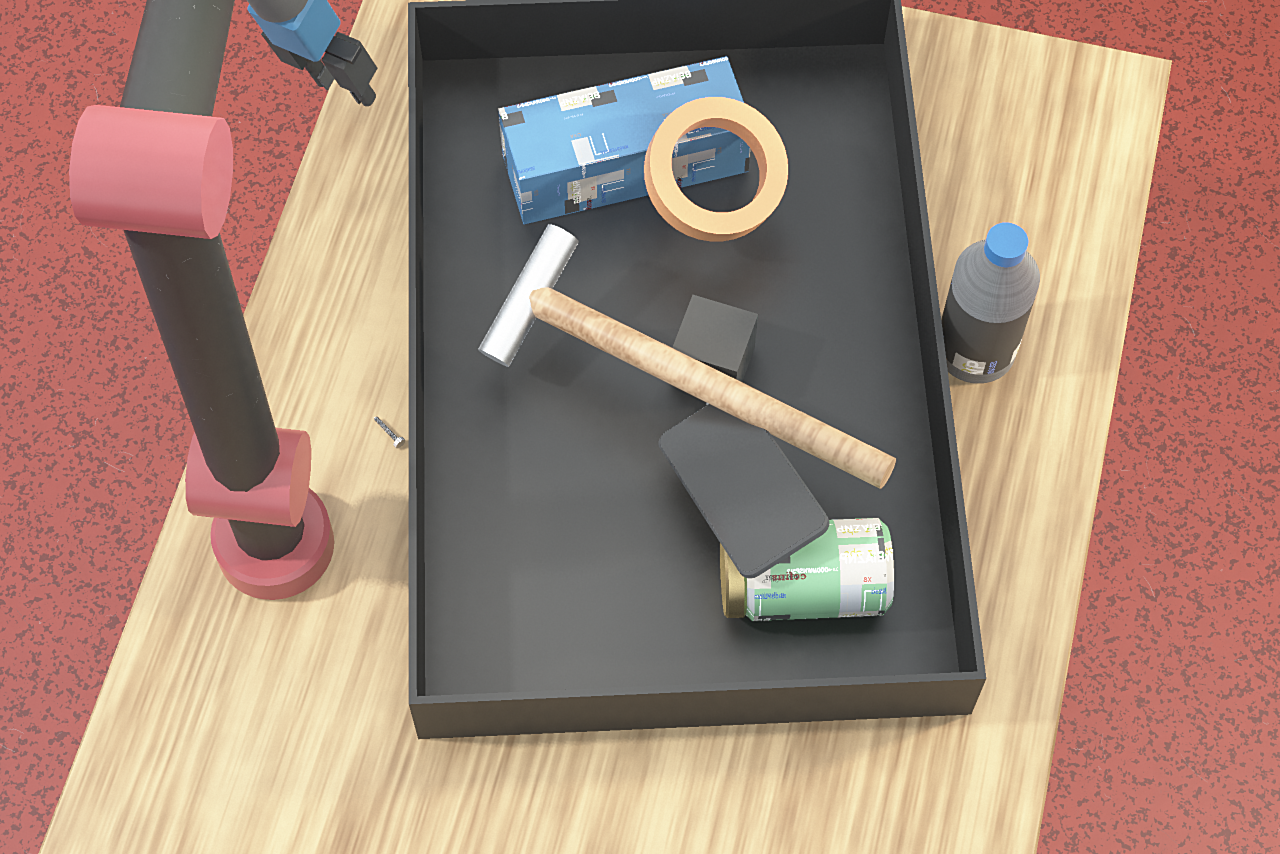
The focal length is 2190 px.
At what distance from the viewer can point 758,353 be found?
5.624 feet

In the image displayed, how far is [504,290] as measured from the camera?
5.704 ft

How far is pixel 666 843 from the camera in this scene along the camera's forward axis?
1.541 meters

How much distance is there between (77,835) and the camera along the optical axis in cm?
154.2

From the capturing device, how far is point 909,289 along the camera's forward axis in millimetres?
1741

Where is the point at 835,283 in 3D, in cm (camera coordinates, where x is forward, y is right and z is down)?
(174.3, 15.6, -11.4)

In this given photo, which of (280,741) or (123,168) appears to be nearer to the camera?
(123,168)

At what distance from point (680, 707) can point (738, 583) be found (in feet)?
0.320

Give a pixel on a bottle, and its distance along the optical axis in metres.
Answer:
(989, 305), 1.604 metres

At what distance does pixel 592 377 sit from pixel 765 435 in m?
0.172

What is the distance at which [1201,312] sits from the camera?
2731 millimetres

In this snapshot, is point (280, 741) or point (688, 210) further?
point (688, 210)

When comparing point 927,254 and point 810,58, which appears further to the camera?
point 810,58

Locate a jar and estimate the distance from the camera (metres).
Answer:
[818,577], 1.558 metres

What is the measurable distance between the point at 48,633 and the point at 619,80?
3.623 ft

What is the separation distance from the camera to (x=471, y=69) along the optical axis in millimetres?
1834

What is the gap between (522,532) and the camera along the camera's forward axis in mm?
1645

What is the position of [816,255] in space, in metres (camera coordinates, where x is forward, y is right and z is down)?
(1.754, 0.141, -0.137)

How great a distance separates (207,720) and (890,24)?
78.5 cm
